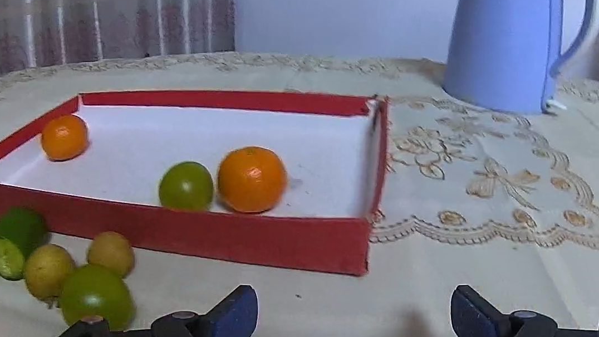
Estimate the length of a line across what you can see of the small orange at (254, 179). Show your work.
Physical span ≈ 4.1 cm
Edge pixels: (217, 179), (286, 179)
Apparent span = 286 - 217 = 69 px
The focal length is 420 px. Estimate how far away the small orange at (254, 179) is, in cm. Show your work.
Distance from the camera = focal length × physical span / apparent span = 420 × 4.1 / 69 = 25.0 cm
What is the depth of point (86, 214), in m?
0.20
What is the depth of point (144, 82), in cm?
50.9
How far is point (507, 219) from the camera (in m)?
0.27
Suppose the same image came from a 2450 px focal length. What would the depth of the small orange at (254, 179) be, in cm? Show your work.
Distance from the camera = focal length × physical span / apparent span = 2450 × 4.1 / 69 = 145.6 cm
